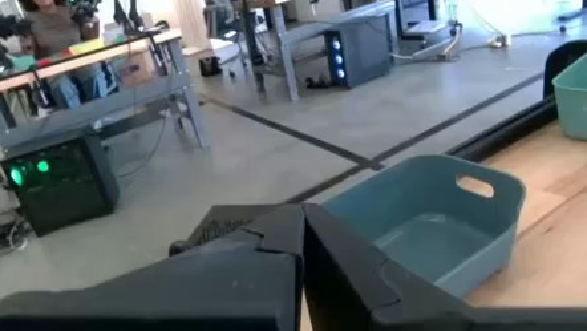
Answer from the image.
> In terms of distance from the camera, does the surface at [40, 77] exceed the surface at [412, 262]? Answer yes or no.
Yes.
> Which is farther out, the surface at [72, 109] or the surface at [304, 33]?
surface at [304, 33]
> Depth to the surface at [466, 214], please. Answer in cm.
37
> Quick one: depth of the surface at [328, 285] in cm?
8
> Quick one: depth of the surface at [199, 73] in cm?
506
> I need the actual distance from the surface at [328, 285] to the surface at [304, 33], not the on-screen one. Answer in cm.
352
